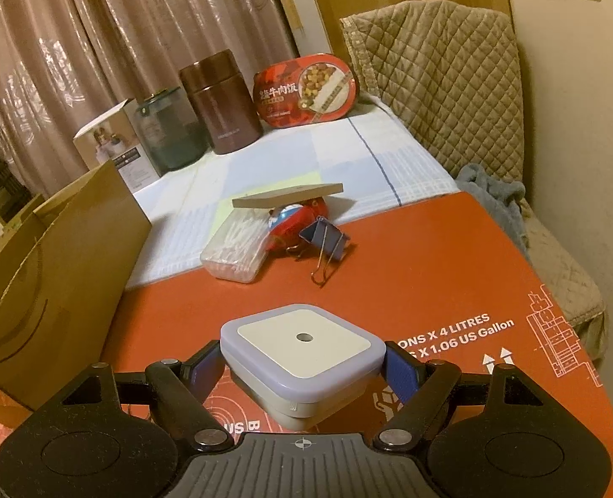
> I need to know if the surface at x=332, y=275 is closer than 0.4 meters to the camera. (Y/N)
Y.
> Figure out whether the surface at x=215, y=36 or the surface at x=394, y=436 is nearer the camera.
surface at x=394, y=436
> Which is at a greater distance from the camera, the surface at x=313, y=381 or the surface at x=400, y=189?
surface at x=400, y=189
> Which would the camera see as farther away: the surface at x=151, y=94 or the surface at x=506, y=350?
surface at x=151, y=94
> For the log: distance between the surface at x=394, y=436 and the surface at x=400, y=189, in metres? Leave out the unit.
0.31
